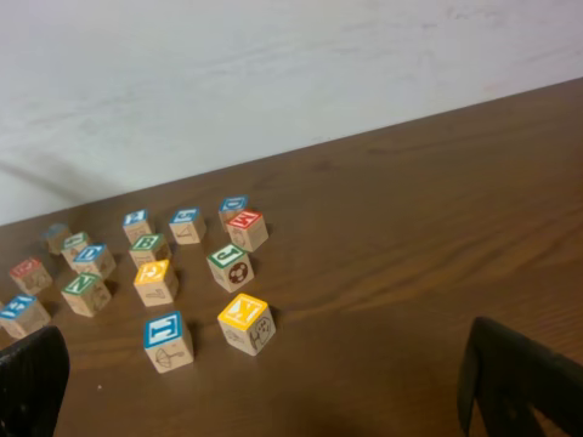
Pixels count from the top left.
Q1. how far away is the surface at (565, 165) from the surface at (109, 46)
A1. ~56.8cm

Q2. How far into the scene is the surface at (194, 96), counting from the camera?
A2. ~56.2cm

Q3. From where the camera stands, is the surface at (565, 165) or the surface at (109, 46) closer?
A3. the surface at (565, 165)

